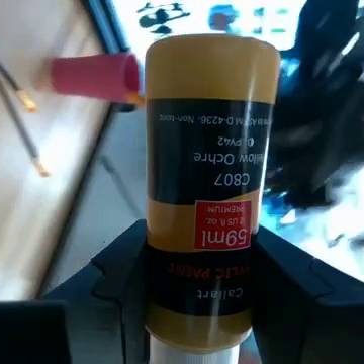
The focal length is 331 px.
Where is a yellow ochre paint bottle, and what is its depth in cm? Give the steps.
Location: (202, 173)
Endpoints: (147, 198), (261, 198)
Size in pixels = 261 - 147 = 114 px
Physical size ≈ 2.9 cm
Depth = focal length * physical size / size in pixels = 331 * 2.9 / 114 = 8.4 cm
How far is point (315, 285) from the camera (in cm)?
6.3
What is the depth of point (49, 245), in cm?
56.2
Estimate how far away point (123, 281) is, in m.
0.066
